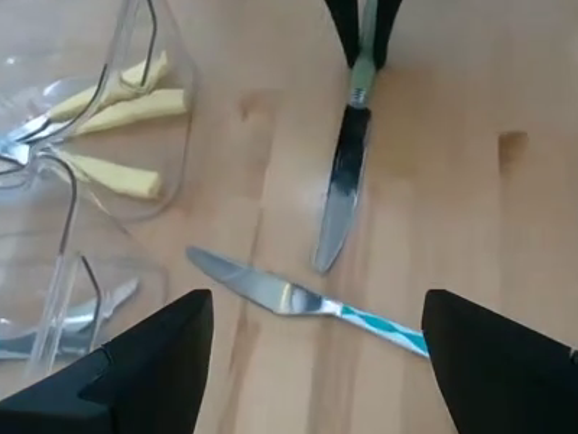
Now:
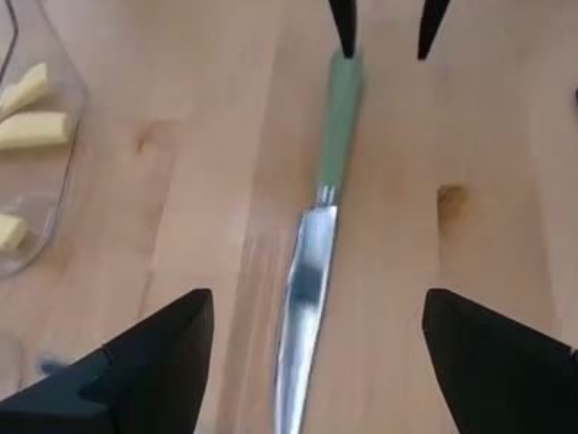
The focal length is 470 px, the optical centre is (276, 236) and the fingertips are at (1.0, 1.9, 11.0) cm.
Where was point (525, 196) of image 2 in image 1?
[575, 141]
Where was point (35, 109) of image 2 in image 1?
[161, 86]
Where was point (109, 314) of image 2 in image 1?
[228, 245]
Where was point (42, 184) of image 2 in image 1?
[171, 145]
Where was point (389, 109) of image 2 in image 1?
[453, 70]
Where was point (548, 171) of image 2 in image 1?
out of view
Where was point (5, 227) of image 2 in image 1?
[146, 180]
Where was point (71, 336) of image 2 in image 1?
[201, 261]
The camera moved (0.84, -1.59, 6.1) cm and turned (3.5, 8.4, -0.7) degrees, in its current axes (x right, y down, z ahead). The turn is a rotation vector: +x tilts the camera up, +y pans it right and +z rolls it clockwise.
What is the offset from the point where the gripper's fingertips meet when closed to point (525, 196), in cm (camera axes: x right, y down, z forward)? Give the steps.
In image 1: (575, 141)
Lens distortion: small
With the camera's turn undone = (575, 141) rotated by (-3.5, -8.4, 0.7) degrees = (484, 180)
Parallax in x = 484 − 525 = -41 px
Pixels from centre = 484 − 276 = 208 px
Depth = (focal length × move right − pixels from centre × move ahead) ÷ parallax = (470 × 0.84 − 208 × 6.1) ÷ (-41) = (394.8 − 1268.8) ÷ (-41) = -874 ÷ (-41) = 21.3 cm
Right of the camera = (x − centre x) × depth ÷ focal length = (525 − 276) × 21.3 ÷ 470 = 11.3 cm
Down from the camera = (y − centre y) × depth ÷ focal length = (196 − 236) × 21.3 ÷ 470 = -1.8 cm
From the fingertips = (right, down, depth) − fingertips = (11.3, -1.8, 21.3) − (1.0, 1.9, 11.0) = (10.3, -3.7, 10.3) cm
Would closing now pinch that exact spot? no
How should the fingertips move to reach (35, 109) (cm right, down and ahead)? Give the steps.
In image 1: (161, 86)
Lens distortion: small
With the camera's turn undone = (161, 86) rotated by (-3.5, -8.4, 0.7) degrees = (89, 109)
Parallax in x = 89 − 35 = 54 px
Pixels from centre = 89 − 276 = -187 px
Depth = (focal length × move right − pixels from centre × move ahead) ÷ parallax = (470 × 0.84 − (-187) × 6.1) ÷ 54 = (394.8 − (-1140.7)) ÷ 54 = 1535.5 ÷ 54 = 28.4 cm
Right of the camera ≈ -14.7 cm
Down from the camera ≈ -7.8 cm
From the fingertips = (right, down, depth) − fingertips = (-14.7, -7.8, 28.4) − (1.0, 1.9, 11.0) = (-15.7, -9.7, 17.4) cm
Would closing now pinch that exact spot? no
